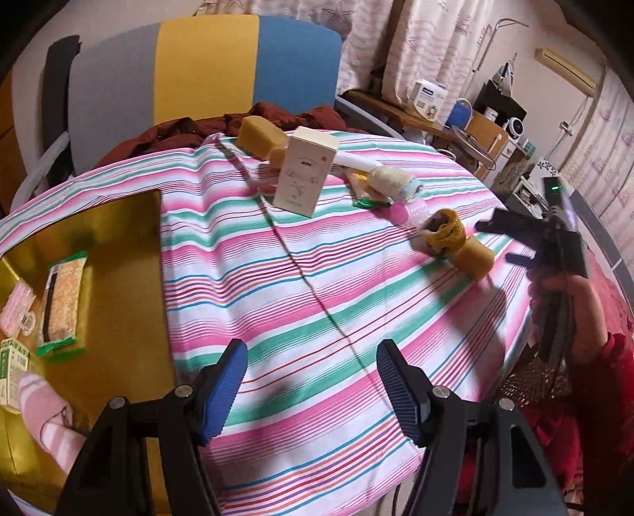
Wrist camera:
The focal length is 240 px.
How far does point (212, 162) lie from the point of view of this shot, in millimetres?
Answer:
About 326 mm.
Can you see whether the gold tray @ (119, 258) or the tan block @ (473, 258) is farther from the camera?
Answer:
The tan block.
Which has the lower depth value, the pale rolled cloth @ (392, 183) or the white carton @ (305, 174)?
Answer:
Pretty sure it's the white carton.
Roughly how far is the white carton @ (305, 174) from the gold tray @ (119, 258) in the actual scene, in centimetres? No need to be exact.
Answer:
Looks like 23 cm.
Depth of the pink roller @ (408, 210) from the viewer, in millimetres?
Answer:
About 318 mm from the camera.
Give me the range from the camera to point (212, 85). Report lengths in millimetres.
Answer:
Its depth is about 610 mm.
